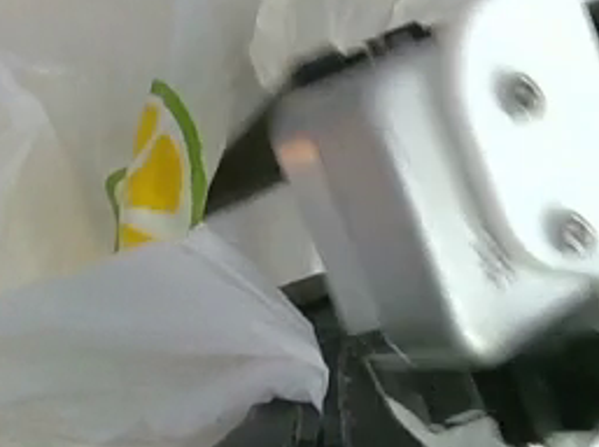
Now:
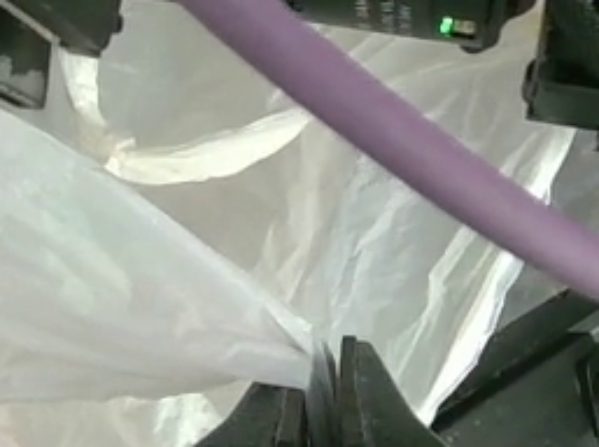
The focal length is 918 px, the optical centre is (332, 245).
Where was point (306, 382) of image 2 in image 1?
moved
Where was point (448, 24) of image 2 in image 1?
moved
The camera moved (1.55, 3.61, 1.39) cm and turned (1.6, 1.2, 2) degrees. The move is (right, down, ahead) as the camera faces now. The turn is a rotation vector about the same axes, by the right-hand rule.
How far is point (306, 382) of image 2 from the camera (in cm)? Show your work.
Same point in image 1: it moved, so can't triangulate
Depth by eye ≈ 12.8 cm
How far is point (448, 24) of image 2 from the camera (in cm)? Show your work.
Same point in image 1: it moved, so can't triangulate
Depth by eye ≈ 19.9 cm
